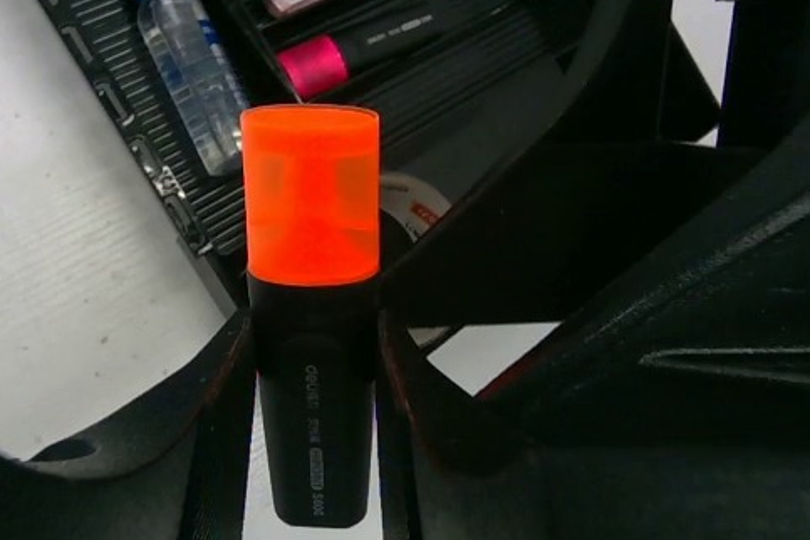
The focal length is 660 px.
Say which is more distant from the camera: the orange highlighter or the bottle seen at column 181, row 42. The bottle.
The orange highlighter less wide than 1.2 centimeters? Nope.
